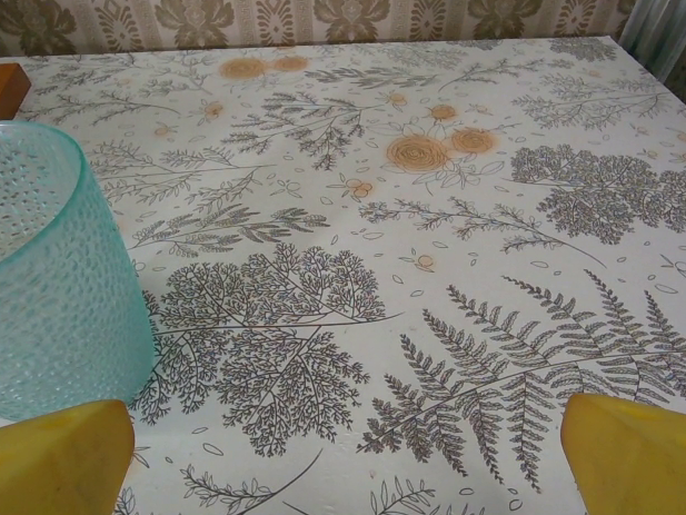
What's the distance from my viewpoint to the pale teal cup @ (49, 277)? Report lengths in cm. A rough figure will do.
Estimated at 11 cm.
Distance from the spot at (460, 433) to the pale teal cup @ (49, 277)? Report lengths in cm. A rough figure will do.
~15 cm
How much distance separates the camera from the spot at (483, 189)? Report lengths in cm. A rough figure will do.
Roughly 26 cm from the viewpoint.
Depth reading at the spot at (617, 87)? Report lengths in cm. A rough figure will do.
About 35 cm.
